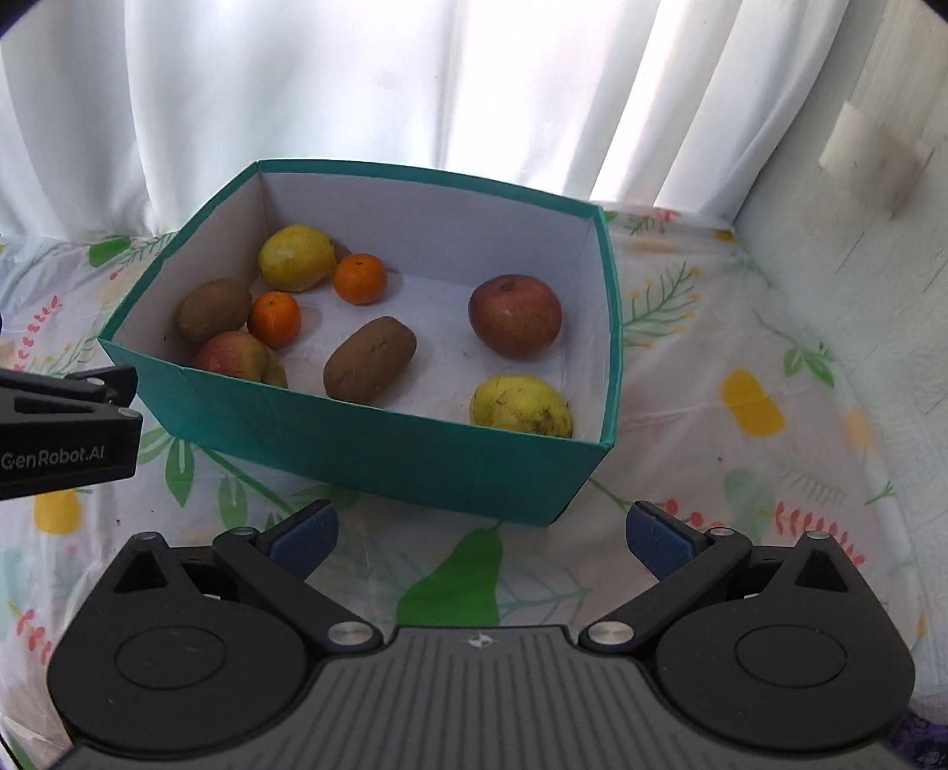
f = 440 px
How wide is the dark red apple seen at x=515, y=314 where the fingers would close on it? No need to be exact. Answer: 67 millimeters.
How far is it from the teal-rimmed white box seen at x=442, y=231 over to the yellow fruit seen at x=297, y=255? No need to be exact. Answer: 118 millimeters.
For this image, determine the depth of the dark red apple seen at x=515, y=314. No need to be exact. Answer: 302 millimeters.
